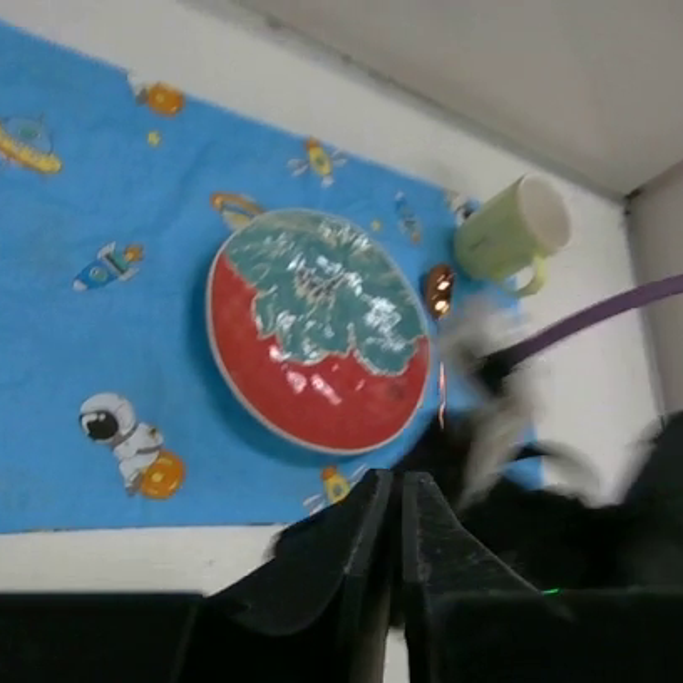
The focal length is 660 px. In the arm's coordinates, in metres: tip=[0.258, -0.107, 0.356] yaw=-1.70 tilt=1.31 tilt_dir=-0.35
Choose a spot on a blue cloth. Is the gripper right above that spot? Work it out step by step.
Blue cloth: at (87, 191)
Going straight down, the gripper lands at: (65, 586)
Error right in the picture ≈ -0.032 m (measured parallel to the ground, though from here the point appears right of the landing spot)
Error up in the picture ≈ 0.274 m
Picture right, in the arm's axes = (cos(yaw), sin(yaw)) = (cos(-1.70), sin(-1.70)) = (-0.129, -0.992)
Picture up, in the arm's axes = (-sin(yaw), cos(yaw)) = (0.992, -0.129)
Move = error right × picture right + error up × picture up = -0.032 × (-0.129, -0.992) + 0.274 × (0.992, -0.129) = (0.276, -0.004) m
New position = tip + move = (0.258, -0.107) + (0.276, -0.004) = (0.534, -0.111) m
Distance to move = √(0.276² + (-0.004)²) = 0.276 m
Lined up (within 0.02 m)? 0.276 ≥ 0.02, so no
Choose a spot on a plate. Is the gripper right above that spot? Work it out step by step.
Plate: at (318, 330)
Going straight down, the gripper lands at: (65, 586)
Error right in the picture ≈ 0.161 m
Error up in the picture ≈ 0.220 m
Picture right, in the arm's axes = (cos(yaw), sin(yaw)) = (cos(-1.70), sin(-1.70)) = (-0.129, -0.992)
Picture up, in the arm's axes = (-sin(yaw), cos(yaw)) = (0.992, -0.129)
Move = error right × picture right + error up × picture up = 0.161 × (-0.129, -0.992) + 0.220 × (0.992, -0.129) = (0.197, -0.188) m
New position = tip + move = (0.258, -0.107) + (0.197, -0.188) = (0.455, -0.295) m
Distance to move = √(0.197² + (-0.188)²) = 0.272 m
Lined up (within 0.02 m)? 0.272 ≥ 0.02, so no
